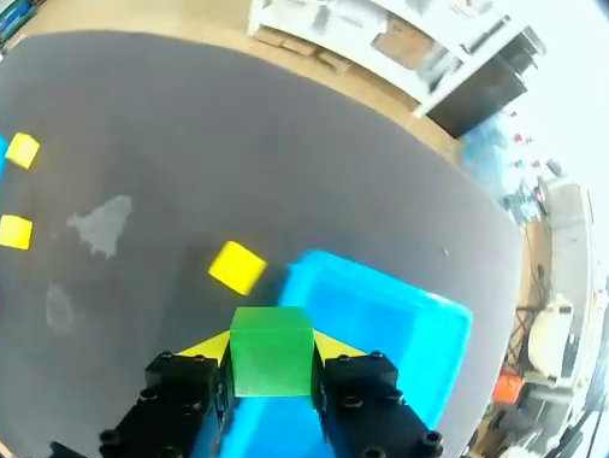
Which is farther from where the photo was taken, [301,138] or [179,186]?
[301,138]

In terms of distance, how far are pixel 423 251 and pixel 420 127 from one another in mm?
1338

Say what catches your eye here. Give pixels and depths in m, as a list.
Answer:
- green cube (272,346): 0.091 m

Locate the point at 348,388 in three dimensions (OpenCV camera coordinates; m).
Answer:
(0.015, 0.049, 0.067)

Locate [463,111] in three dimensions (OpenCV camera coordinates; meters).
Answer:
(0.950, -0.697, 1.168)

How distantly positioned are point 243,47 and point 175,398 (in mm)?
1556

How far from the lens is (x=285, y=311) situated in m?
0.12

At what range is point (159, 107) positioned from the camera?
0.21 metres

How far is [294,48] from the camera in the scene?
1.19 meters

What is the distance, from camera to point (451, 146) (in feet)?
4.42

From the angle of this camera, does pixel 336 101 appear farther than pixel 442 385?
Yes

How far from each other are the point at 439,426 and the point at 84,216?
18.84 inches

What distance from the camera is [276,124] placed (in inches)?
9.54

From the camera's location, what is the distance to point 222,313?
7.66 inches

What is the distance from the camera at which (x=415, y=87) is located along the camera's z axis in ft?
3.81

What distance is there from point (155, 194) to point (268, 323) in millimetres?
170

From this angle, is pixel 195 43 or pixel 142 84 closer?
pixel 142 84

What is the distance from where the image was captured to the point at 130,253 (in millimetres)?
183
